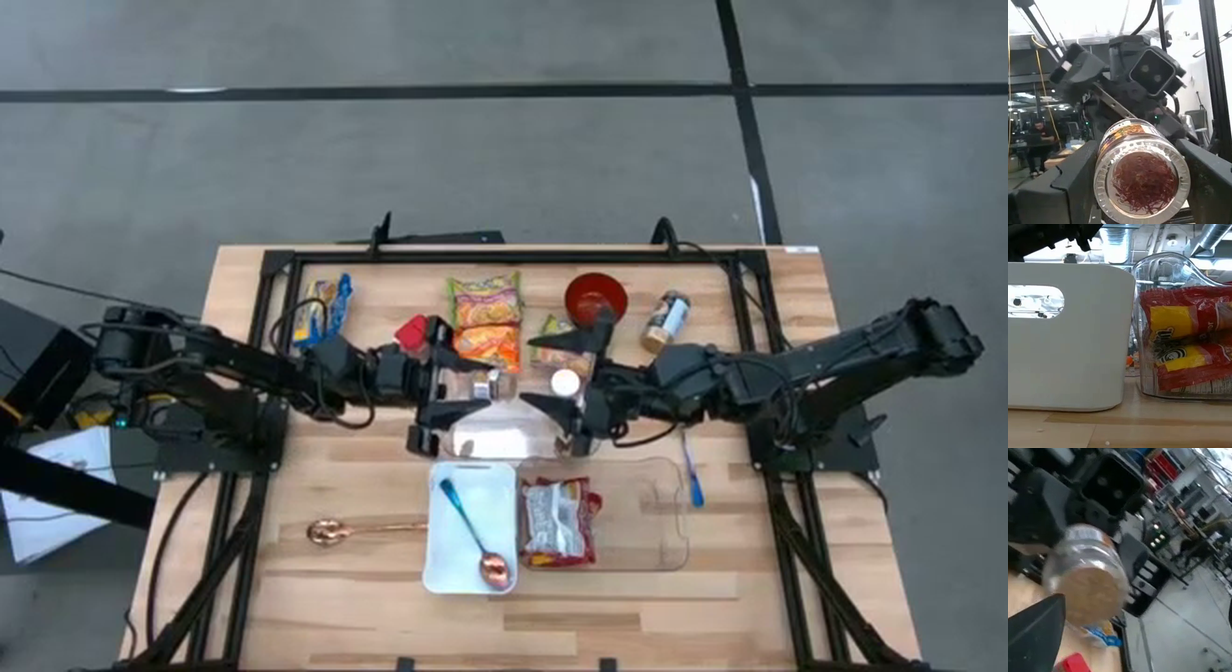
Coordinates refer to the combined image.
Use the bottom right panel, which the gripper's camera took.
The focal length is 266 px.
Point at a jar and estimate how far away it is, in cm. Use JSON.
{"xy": [1085, 577], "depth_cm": 11.7}
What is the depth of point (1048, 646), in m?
0.089
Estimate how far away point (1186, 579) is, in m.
5.371
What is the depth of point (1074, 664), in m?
0.423
